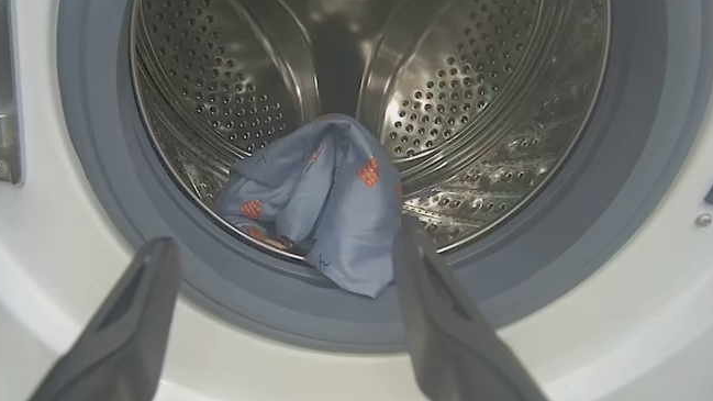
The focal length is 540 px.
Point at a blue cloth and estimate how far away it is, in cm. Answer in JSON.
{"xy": [308, 196], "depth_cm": 39.7}
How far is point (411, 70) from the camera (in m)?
0.597
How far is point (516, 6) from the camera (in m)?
0.565
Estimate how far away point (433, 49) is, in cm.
58.6
